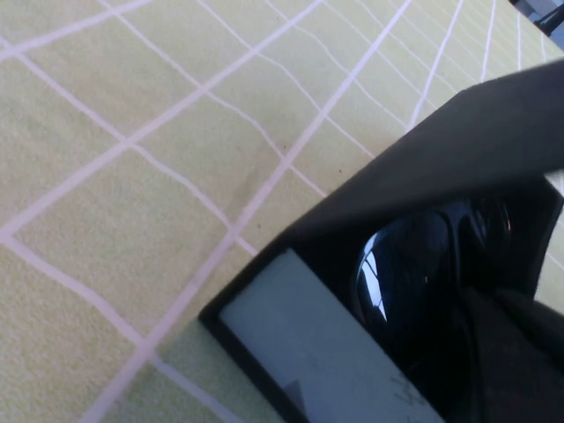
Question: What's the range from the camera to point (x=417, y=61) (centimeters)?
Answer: Its depth is about 33.4 centimeters.

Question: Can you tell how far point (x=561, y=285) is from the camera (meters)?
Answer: It's about 0.258 meters away.

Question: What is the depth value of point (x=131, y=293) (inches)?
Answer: 4.9 inches or so.

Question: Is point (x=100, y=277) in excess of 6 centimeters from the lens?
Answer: Yes.

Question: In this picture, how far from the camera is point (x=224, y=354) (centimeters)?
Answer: Close to 13.0 centimeters.

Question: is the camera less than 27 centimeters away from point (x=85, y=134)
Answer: Yes.

